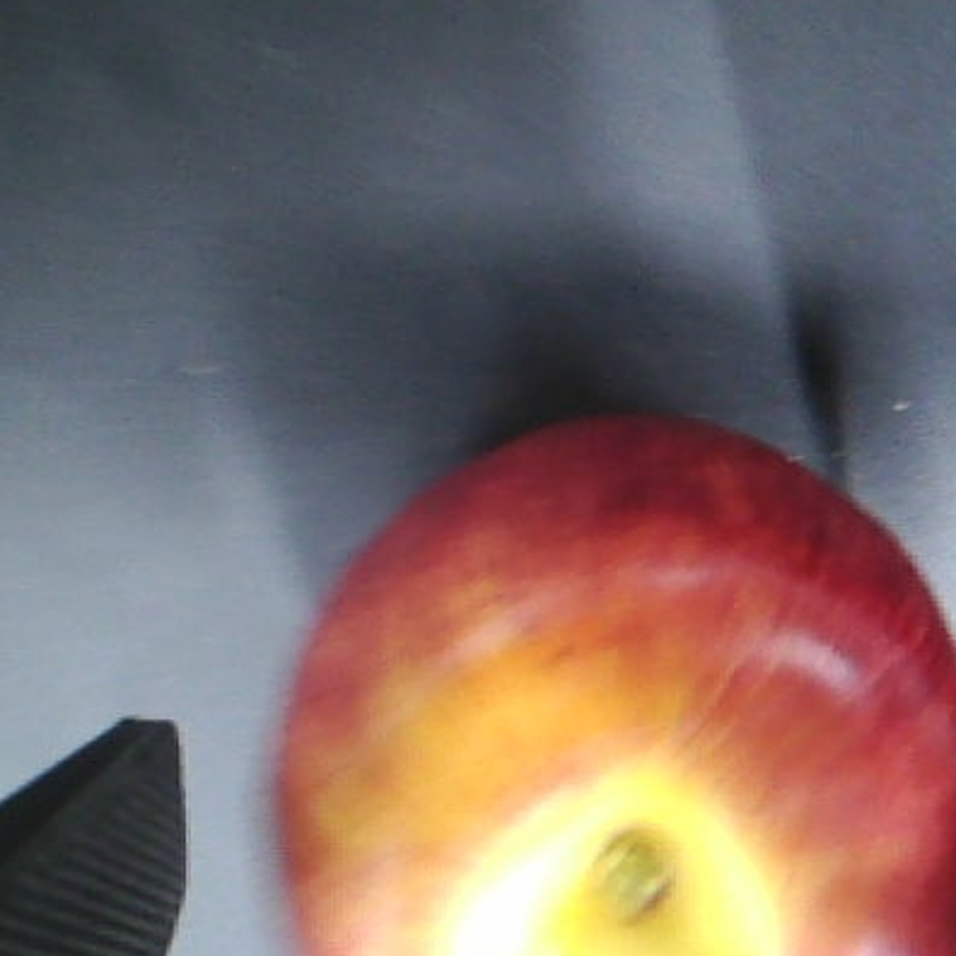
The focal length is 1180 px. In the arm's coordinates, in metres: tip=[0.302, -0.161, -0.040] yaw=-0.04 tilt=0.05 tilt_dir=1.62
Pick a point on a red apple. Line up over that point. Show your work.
Red apple: pixel (648, 701)
Going straight down, the gripper lands at: (609, 815)
Offset right in the picture ≈ 0.003 m
Offset up in the picture ≈ 0.017 m
Picture right, in the arm's axes = (cos(yaw), sin(yaw)) = (cos(-0.04), sin(-0.04)) = (0.999, -0.040)
Picture up, in the arm's axes = (-sin(yaw), cos(yaw)) = (0.040, 0.999)
Move = offset right * picture right + offset up * picture up = 0.003 * (0.999, -0.040) + 0.017 * (0.040, 0.999) = (0.004, 0.017) m
Target = tip + move = (0.302, -0.161) + (0.004, 0.017) = (0.306, -0.144) m
Distance to move = sqrt(0.004^2 + 0.017^2) = 0.017 m
Lined up to begin with (within 0.02 m)? 0.017 < 0.02, so yes
